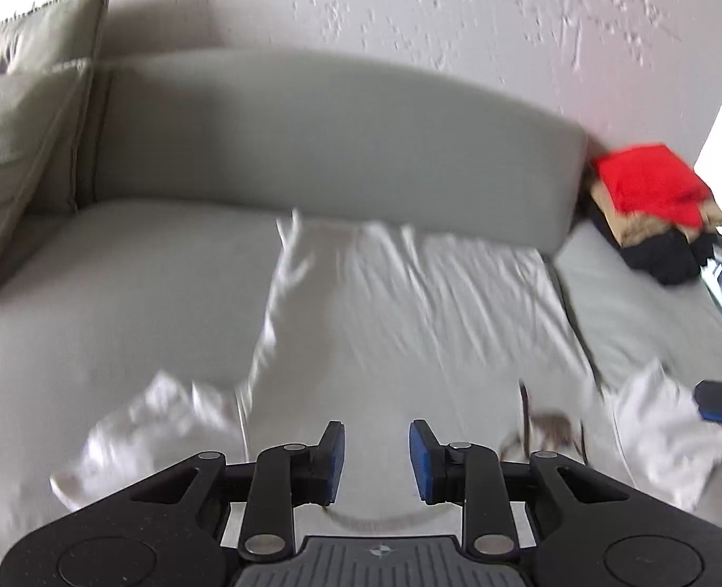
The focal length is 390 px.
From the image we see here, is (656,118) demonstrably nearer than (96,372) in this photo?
No

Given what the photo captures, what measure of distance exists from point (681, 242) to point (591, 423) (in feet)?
1.205

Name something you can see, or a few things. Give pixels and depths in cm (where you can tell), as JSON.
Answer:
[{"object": "white T-shirt", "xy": [422, 324], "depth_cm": 44.6}, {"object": "sofa backrest", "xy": [326, 139], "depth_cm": 59.0}, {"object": "pale cushion", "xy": [11, 139]}]

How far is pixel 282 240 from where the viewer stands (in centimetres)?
53.4

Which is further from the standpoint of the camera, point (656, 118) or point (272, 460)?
point (656, 118)

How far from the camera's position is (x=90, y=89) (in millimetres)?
558

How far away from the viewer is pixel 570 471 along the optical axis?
0.078 metres

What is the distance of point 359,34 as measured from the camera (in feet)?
2.011

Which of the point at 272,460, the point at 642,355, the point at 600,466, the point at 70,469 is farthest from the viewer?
the point at 642,355

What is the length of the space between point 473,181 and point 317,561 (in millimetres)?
625

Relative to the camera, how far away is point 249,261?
1.597 ft

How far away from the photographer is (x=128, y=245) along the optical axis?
48.4 cm

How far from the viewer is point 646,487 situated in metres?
0.293

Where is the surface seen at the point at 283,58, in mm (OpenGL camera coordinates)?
(-132, 395, -564)

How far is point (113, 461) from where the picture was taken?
9.15 inches

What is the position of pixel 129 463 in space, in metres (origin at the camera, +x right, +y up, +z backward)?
(-0.173, -0.119, -0.233)

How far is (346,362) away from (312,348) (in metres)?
0.038

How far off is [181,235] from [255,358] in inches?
10.27
